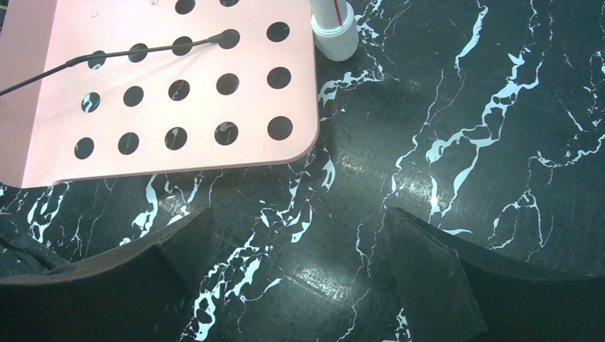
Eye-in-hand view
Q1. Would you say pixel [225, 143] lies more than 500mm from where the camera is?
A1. no

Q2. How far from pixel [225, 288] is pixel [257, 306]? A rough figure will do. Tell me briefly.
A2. Somewhere around 34mm.

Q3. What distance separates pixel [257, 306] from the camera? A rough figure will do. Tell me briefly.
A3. Roughly 267mm.

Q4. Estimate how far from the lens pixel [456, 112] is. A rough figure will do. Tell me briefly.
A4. Close to 248mm.

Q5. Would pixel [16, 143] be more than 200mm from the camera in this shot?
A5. yes

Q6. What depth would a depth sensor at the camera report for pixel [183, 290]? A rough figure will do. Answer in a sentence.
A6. Its depth is about 111mm.

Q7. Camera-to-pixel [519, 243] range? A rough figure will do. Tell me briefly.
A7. Looks like 222mm.

